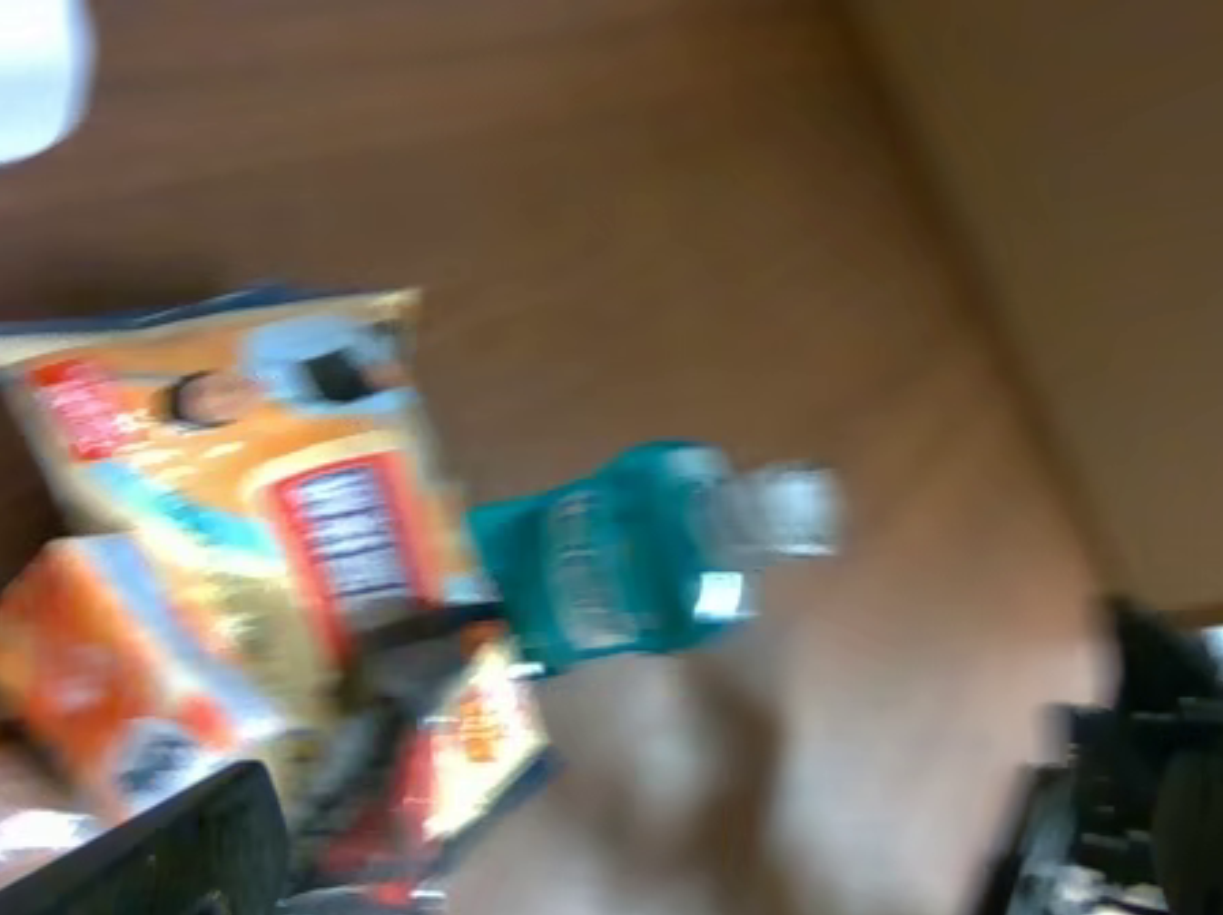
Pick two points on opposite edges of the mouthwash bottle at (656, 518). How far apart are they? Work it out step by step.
True size ≈ 7.0 cm
Opposite edges: (630, 449), (703, 640)
Size in the image = √((703 − 630)² + (640 − 449)²) = 204 px
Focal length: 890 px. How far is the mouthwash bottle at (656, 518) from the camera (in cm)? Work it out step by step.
Distance = focal length × true size ÷ size in the image = 890 × 7.0 ÷ 204 = 30.5 cm
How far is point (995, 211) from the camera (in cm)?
89.2
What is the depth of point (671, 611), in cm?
30.3
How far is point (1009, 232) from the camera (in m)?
0.89
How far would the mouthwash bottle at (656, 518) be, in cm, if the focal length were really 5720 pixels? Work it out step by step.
Distance = focal length × true size ÷ size in the image = 5720 × 7.0 ÷ 204 = 196.3 cm
